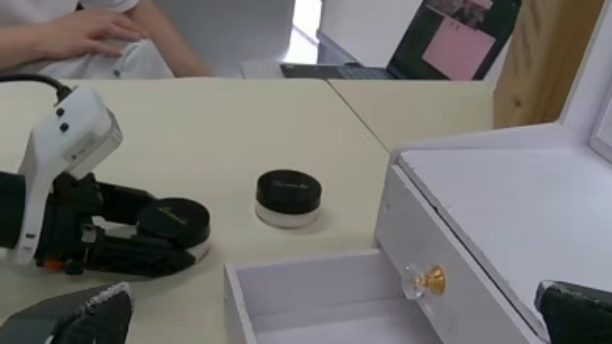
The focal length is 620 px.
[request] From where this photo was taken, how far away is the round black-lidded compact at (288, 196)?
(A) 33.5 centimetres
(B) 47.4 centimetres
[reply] B
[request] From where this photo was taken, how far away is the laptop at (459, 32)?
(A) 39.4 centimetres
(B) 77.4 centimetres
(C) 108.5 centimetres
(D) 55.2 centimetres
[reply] C
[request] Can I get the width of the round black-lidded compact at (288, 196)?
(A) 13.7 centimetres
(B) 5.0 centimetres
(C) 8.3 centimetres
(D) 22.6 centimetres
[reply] B
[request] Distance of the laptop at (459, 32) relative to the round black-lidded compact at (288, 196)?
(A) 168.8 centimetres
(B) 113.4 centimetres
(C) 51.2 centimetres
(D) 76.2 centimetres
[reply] D
